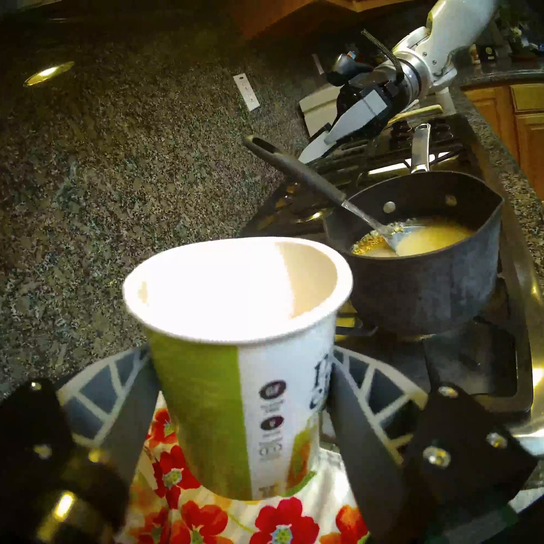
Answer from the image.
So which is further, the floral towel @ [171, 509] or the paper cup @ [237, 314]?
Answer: the floral towel
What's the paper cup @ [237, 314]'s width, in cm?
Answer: approx. 5.8 cm
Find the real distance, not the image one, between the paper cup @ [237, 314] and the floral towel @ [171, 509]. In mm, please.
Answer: approx. 240 mm
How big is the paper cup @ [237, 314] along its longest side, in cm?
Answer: approx. 10.8 cm
